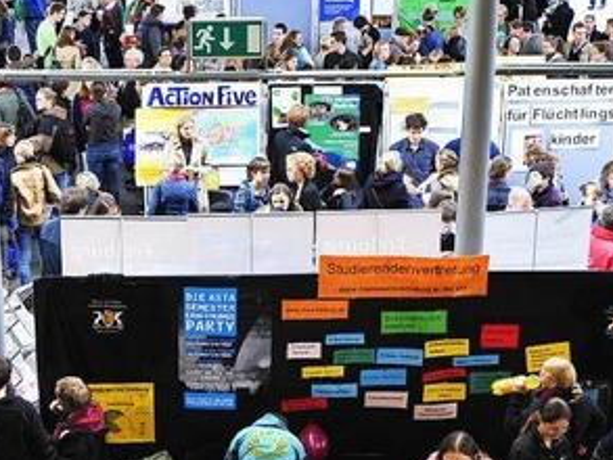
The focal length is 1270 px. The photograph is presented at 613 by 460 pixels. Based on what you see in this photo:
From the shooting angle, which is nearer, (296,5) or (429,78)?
(429,78)

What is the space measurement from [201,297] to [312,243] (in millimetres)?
1117

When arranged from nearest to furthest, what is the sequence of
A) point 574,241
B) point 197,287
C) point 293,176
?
point 197,287, point 574,241, point 293,176

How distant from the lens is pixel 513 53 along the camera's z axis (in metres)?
17.8

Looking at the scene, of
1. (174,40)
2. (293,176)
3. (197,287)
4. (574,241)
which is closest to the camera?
(197,287)

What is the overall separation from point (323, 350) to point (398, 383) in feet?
1.65

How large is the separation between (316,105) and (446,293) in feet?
17.9

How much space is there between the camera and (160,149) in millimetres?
11854

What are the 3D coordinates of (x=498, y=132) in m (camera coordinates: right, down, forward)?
(1.67, -0.84, 11.28)

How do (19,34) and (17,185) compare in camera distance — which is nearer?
(17,185)

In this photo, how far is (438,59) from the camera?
1774 cm

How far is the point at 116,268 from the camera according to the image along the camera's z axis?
8.18 m

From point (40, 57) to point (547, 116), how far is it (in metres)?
9.23

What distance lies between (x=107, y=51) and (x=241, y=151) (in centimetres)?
971

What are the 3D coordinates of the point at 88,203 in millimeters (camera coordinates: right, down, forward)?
(-1657, -201, 9616)

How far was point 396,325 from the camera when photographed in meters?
7.59

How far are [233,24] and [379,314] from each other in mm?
4071

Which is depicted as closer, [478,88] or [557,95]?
[478,88]

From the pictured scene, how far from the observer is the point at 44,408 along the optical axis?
747cm

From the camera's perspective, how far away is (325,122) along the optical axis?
1278 centimetres

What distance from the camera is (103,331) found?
7.47m

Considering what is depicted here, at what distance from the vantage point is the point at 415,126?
11565 mm

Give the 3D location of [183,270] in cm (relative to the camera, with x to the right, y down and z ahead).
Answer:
(-80, 26, 817)
